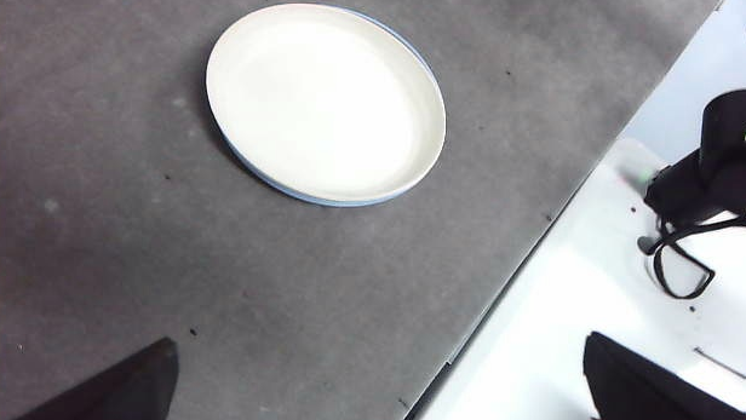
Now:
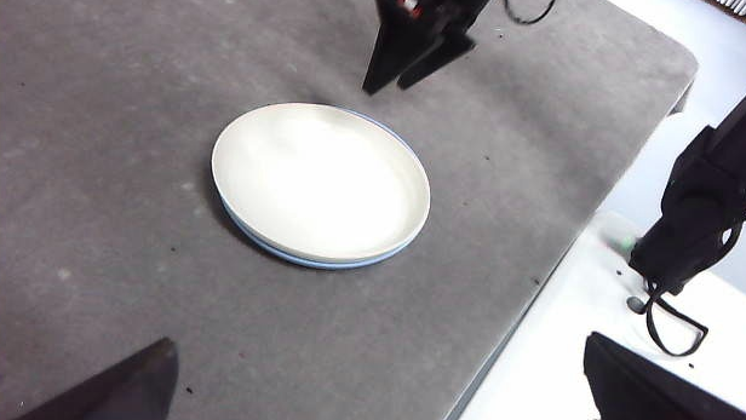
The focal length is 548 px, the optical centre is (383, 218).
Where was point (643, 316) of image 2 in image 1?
[652, 257]
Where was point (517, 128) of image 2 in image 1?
[543, 36]
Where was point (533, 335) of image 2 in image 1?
[540, 276]
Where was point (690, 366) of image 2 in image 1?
[691, 309]
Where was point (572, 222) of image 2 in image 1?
[591, 150]
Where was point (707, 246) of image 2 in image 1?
[733, 196]
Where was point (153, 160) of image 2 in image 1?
[138, 68]
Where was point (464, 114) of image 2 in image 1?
[486, 16]
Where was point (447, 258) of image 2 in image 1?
[458, 190]
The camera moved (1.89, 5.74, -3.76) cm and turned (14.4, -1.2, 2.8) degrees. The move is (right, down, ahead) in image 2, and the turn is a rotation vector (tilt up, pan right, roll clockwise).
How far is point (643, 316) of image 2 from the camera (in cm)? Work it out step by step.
Same point in image 1: (652, 257)
Lens distortion: small
Without the rotation = (652, 257) rotated by (-14.4, 1.2, -2.8) degrees = (685, 388)
Parallax in y = 388 − 316 = 72 px
Pixels from centre = 388 − 218 = 170 px
Depth = (focal length × move down − pixels from centre × move ahead) ÷ parallax = (548 × 5.74 − 170 × (-3.76)) ÷ 72 = (3145.52 − (-639.2)) ÷ 72 = 3784.72 ÷ 72 = 52.6 cm
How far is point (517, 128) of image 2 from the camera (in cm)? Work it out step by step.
Same point in image 1: (543, 36)
Lens distortion: small
Without the rotation = (543, 36) rotated by (-14.4, 1.2, -2.8) degrees = (542, 172)
Parallax in y = 172 − 128 = 44 px
Pixels from centre = 172 − 218 = -46 px
Depth = (focal length × move down − pixels from centre × move ahead) ÷ parallax = (548 × 5.74 − (-46) × (-3.76)) ÷ 44 = (3145.52 − 172.96) ÷ 44 = 2972.56 ÷ 44 = 67.6 cm
